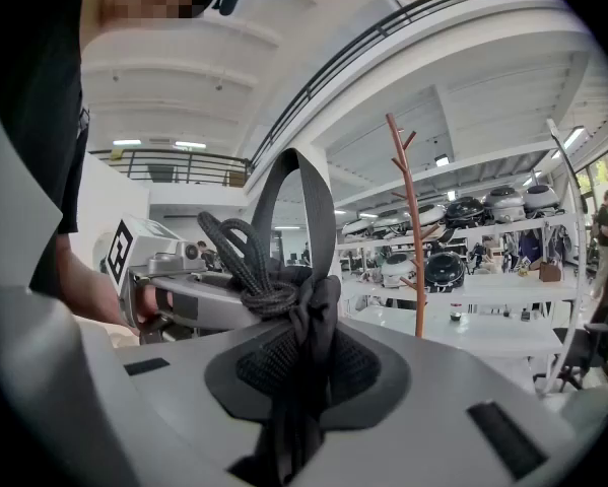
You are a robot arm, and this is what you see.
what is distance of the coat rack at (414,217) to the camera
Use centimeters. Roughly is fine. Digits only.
56
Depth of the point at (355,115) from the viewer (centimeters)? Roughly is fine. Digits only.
124
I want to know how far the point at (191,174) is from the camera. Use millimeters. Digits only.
3083
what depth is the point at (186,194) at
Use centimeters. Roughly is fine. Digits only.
301
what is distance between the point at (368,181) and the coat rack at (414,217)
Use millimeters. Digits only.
3482
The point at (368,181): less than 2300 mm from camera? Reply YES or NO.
NO
